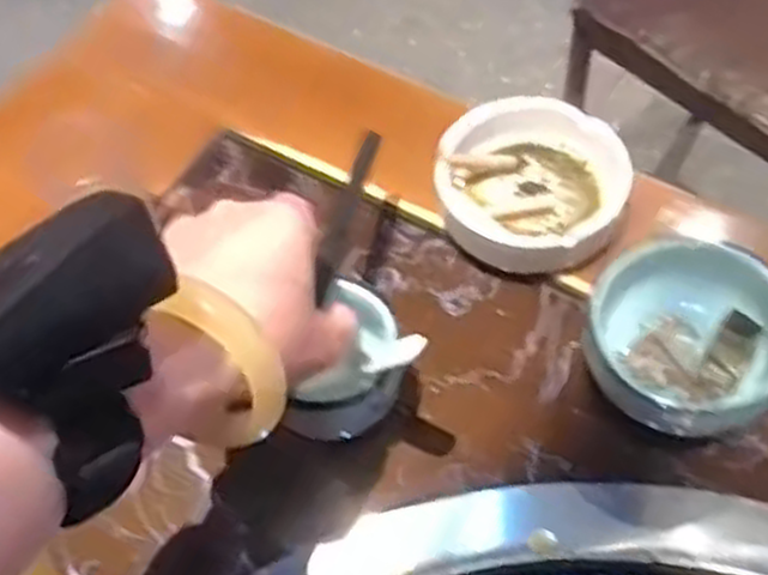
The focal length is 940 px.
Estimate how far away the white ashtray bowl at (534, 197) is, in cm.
52.3
